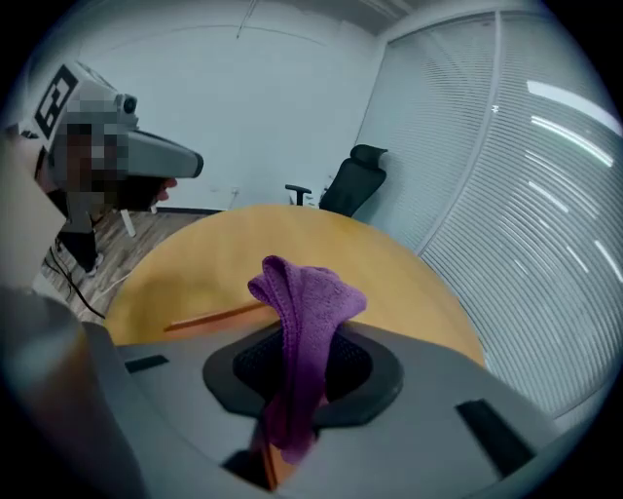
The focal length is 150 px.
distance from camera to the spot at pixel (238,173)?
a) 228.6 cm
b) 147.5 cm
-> b
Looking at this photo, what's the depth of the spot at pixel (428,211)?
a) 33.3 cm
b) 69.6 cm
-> b
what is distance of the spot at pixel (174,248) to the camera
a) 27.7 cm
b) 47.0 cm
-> a
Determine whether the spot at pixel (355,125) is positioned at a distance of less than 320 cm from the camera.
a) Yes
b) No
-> a
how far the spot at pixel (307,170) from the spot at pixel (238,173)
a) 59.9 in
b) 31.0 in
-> b
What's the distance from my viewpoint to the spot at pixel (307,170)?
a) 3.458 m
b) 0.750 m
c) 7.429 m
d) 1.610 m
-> d
